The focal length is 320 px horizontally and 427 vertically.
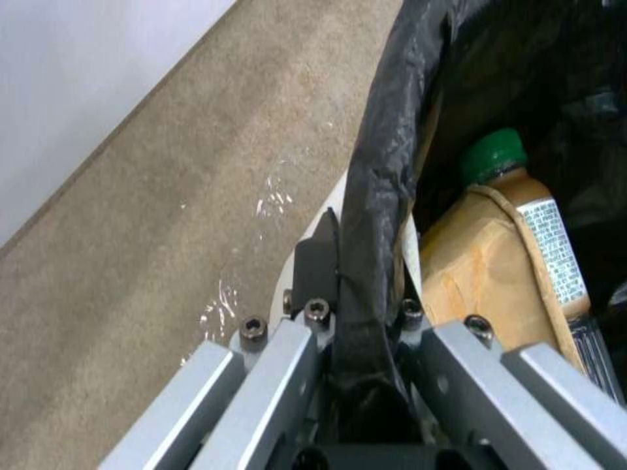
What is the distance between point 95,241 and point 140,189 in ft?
0.246

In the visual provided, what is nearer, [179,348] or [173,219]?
[179,348]

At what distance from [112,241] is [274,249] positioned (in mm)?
211

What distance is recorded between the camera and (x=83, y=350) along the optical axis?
36.4 cm

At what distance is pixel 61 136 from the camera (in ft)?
1.181

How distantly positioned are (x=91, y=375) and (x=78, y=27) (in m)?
0.278

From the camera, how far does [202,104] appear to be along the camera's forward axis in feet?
1.652

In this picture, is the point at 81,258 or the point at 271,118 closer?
the point at 81,258

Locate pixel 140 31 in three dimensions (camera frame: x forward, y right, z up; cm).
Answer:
(38.6, -21.1, 18.6)

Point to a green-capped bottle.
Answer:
(523, 196)

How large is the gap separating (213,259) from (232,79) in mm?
243

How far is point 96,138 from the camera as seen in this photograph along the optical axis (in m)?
0.416

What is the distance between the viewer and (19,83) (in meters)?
0.285

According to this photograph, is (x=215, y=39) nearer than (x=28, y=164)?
No

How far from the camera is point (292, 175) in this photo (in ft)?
1.658

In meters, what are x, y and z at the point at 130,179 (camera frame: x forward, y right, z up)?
(0.439, -0.254, 0.058)

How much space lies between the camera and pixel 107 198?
423mm

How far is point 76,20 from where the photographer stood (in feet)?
0.994
